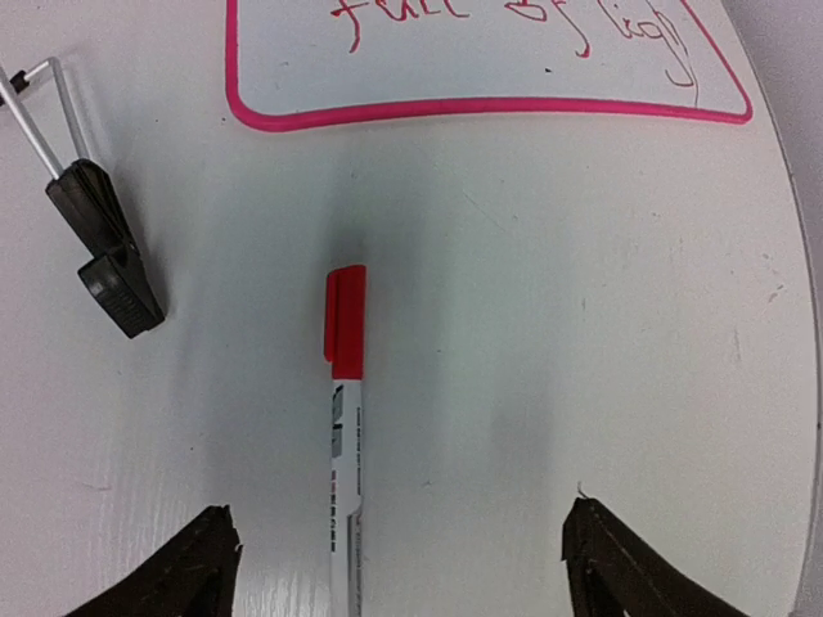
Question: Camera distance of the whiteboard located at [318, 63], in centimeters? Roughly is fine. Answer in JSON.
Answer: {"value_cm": 19}

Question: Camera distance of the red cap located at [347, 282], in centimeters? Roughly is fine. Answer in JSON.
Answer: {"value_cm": 16}

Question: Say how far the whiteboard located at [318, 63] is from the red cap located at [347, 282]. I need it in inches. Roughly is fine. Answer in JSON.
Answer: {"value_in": 4}

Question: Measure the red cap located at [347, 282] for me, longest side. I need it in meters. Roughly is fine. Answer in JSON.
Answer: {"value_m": 0.04}

